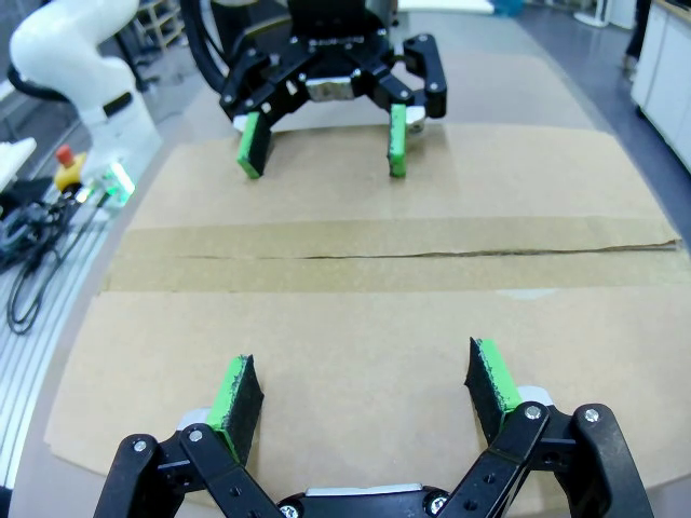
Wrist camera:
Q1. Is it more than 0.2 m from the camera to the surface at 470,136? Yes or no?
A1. yes

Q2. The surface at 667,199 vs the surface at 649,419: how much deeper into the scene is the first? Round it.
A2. 1.33 m

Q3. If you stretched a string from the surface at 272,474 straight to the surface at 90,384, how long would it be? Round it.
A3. 0.10 m

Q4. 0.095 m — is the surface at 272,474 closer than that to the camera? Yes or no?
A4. no

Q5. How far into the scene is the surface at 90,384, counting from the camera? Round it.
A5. 0.16 m

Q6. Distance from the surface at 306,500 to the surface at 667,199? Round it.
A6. 2.13 m

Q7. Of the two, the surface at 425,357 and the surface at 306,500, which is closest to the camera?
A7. the surface at 306,500

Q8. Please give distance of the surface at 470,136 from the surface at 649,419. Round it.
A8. 0.20 m

